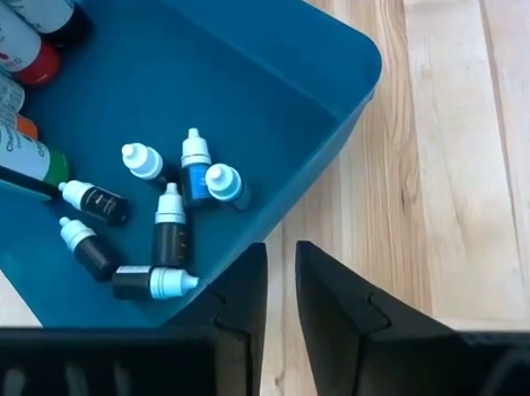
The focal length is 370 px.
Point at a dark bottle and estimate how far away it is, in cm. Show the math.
Pixel: (171, 248)
Opposite edges: (170, 183), (170, 266)
Size in the image = 266 - 183 = 83 px
Real size ≈ 4.9 cm
Depth = focal length · real size / size in the image = 370 · 4.9 / 83 = 21.8 cm
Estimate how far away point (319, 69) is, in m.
0.200
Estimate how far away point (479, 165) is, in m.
0.200
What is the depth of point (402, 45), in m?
0.226
